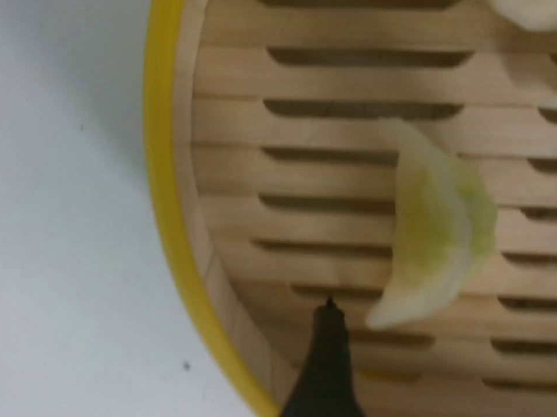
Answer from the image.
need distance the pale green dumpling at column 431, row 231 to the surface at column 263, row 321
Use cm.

5.4

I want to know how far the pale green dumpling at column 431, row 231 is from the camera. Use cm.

14.6

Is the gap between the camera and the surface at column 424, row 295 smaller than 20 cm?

Yes.

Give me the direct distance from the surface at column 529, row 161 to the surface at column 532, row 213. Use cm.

1.5

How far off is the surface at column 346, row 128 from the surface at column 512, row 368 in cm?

8.9

